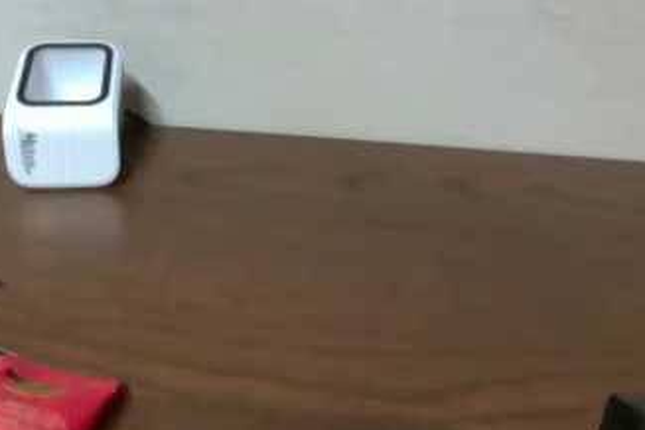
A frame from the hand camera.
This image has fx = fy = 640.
the white barcode scanner seen at (62, 115) distance to camera:
47.8 centimetres
the white barcode scanner seen at (62, 115) grip opening:
8.5 centimetres
